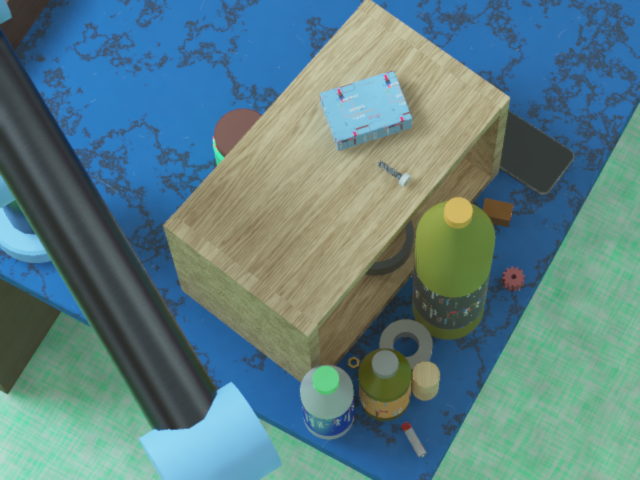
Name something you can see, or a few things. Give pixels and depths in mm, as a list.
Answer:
- bolt (395, 173): 2070 mm

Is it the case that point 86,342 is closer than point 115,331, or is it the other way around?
point 115,331

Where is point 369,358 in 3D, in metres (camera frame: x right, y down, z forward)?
(0.057, 0.137, 2.120)

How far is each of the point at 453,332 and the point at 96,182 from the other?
0.494 metres

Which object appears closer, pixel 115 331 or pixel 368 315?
pixel 115 331

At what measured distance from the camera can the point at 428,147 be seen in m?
2.092

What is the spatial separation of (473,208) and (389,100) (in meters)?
0.167

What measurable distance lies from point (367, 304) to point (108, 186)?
1.204 ft

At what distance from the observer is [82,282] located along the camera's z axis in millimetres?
1722

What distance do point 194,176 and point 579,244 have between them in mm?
968

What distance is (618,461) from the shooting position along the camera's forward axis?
294.7 centimetres

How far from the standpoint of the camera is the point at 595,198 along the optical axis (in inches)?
122.54

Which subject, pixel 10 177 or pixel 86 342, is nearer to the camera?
pixel 10 177

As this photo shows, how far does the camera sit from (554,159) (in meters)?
2.310

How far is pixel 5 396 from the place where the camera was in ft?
9.897

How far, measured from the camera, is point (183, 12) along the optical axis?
7.908 ft

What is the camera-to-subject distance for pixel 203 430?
1.702 meters

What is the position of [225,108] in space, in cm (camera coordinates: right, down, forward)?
(-12.1, -16.9, 235.8)
